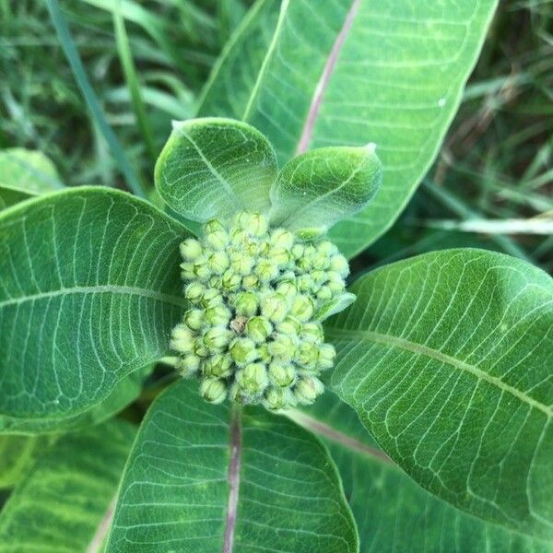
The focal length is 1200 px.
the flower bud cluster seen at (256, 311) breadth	45 mm
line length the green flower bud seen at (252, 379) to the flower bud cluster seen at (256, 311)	17 mm
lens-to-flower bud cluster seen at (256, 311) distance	284 mm
